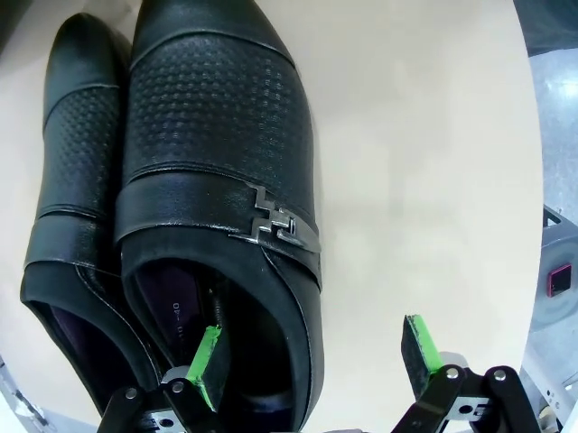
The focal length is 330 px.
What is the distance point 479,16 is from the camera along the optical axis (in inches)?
5.85

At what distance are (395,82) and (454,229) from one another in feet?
0.314

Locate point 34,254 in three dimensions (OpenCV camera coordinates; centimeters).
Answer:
(-11.7, 1.4, 11.9)

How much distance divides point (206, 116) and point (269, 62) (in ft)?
0.142

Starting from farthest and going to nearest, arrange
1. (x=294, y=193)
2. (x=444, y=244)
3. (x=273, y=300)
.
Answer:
1. (x=444, y=244)
2. (x=294, y=193)
3. (x=273, y=300)

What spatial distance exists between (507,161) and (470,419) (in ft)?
0.516

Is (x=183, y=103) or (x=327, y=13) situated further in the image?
(x=327, y=13)

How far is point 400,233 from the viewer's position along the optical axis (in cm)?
19.0

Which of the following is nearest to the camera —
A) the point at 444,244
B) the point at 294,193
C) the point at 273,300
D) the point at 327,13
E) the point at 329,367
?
the point at 273,300

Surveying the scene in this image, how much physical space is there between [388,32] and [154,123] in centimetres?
13.9

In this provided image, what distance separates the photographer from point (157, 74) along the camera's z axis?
0.437 ft

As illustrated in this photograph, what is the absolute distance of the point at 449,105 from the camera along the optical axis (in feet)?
0.548

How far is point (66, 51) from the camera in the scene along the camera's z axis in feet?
0.485

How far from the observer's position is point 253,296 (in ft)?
0.370

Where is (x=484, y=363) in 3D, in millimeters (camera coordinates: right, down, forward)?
(153, 108, 205)

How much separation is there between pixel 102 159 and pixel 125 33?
0.348 feet

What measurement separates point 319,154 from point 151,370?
0.480 ft

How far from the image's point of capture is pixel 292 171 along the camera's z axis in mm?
141

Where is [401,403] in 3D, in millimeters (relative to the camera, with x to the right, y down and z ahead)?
(90, 142, 222)

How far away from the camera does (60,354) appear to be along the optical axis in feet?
0.862

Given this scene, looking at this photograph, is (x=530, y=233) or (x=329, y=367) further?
(x=329, y=367)

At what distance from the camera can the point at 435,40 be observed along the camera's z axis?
6.21 inches

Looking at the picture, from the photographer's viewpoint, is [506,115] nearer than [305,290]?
No
